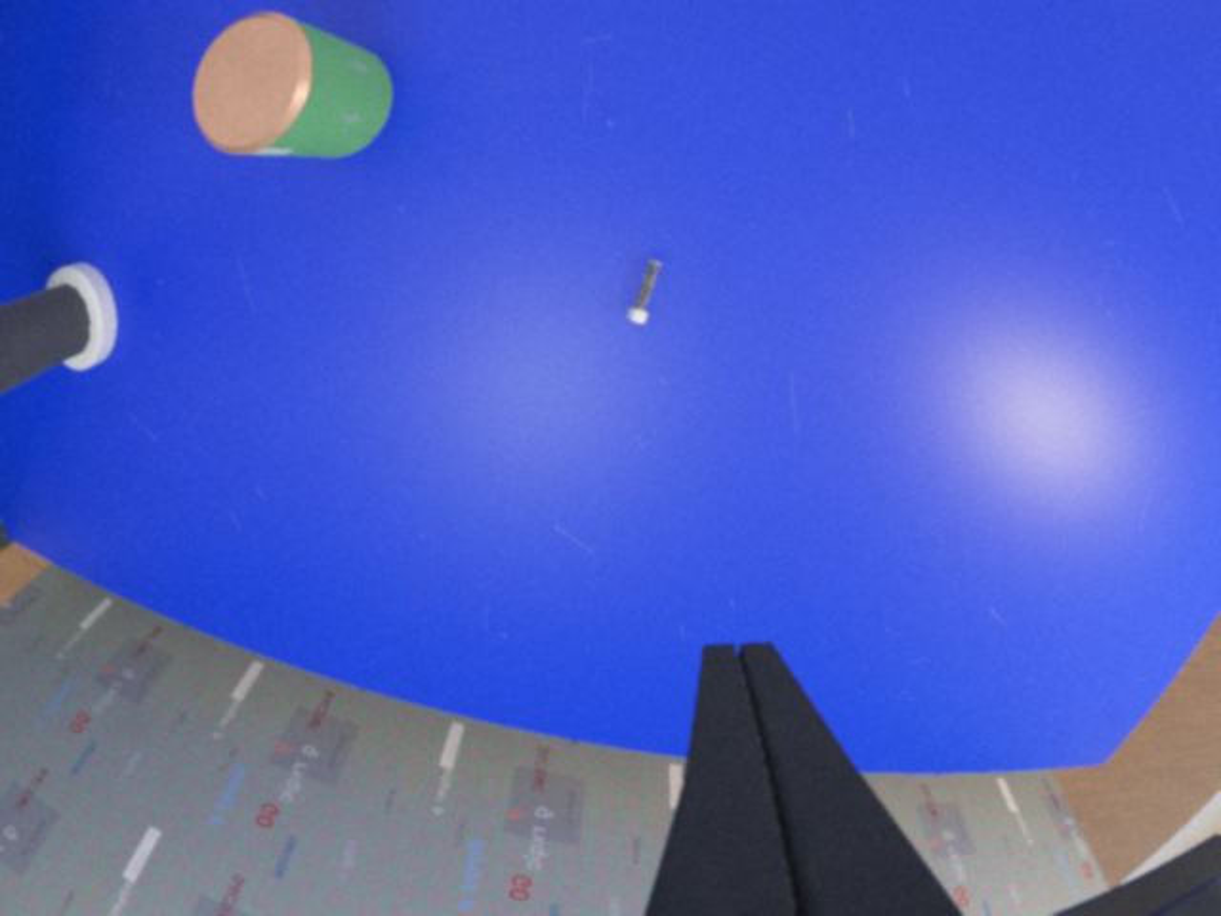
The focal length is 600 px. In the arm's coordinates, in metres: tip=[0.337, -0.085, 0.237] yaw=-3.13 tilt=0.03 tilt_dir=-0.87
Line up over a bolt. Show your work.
Bolt: at (645, 292)
Where the gripper would land: (660, 291)
Offset right in the picture ≈ -0.009 m
Offset up in the picture ≈ 0.000 m
Picture right, in the arm's axes = (cos(yaw), sin(yaw)) = (cos(-3.13), sin(-3.13)) = (-1.000, -0.012)
Picture up, in the arm's axes = (-sin(yaw), cos(yaw)) = (0.012, -1.000)
Move = offset right · picture right + offset up · picture up = -0.009 · (-1.000, -0.012) + 0.000 · (0.012, -1.000) = (0.009, 0.000) m
New position = tip + move = (0.337, -0.085) + (0.009, 0.000) = (0.346, -0.085) m
Distance to move = √(0.009² + 0.000²) = 0.009 m
Lined up before moving (within 0.02 m)? 0.009 < 0.02, so yes
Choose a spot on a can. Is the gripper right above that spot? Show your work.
Can: at (289, 90)
Where the gripper would land: (660, 291)
Offset right in the picture ≈ -0.172 m
Offset up in the picture ≈ 0.124 m
Picture right, in the arm's axes = (cos(yaw), sin(yaw)) = (cos(-3.13), sin(-3.13)) = (-1.000, -0.012)
Picture up, in the arm's axes = (-sin(yaw), cos(yaw)) = (0.012, -1.000)
Move = offset right · picture right + offset up · picture up = -0.172 · (-1.000, -0.012) + 0.124 · (0.012, -1.000) = (0.173, -0.122) m
New position = tip + move = (0.337, -0.085) + (0.173, -0.122) = (0.510, -0.207) m
Distance to move = √(0.173² + (-0.122)²) = 0.212 m
Lined up (within 0.02 m)? 0.212 ≥ 0.02, so no
